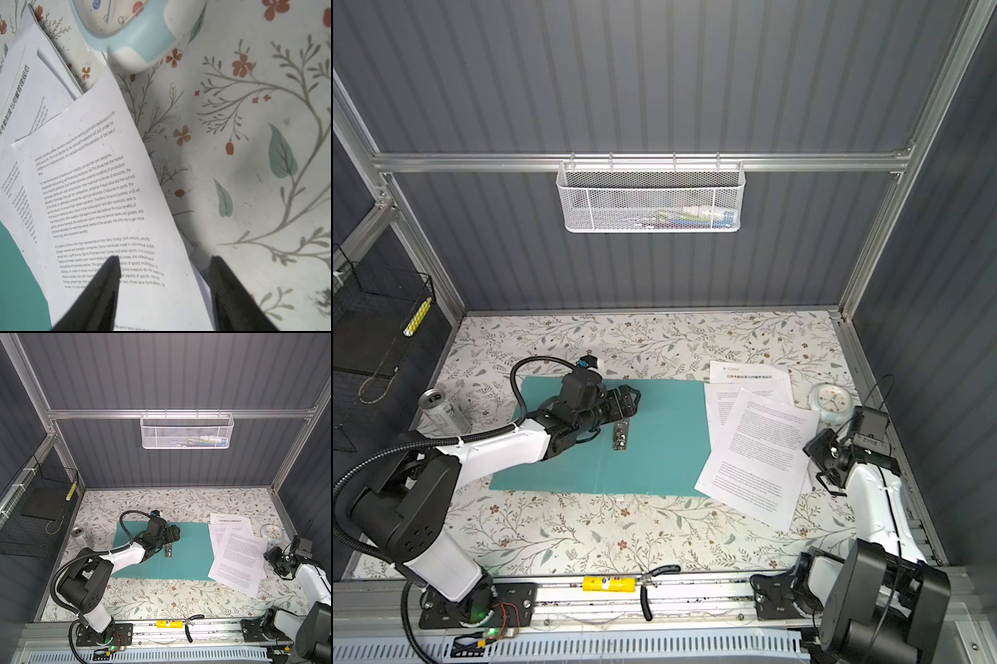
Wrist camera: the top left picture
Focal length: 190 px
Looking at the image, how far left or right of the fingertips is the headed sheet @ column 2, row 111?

About 215 mm to the left, I think.

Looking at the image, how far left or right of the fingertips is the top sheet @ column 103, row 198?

About 57 mm to the left, I think.

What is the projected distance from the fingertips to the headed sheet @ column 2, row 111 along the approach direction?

Still 193 mm.

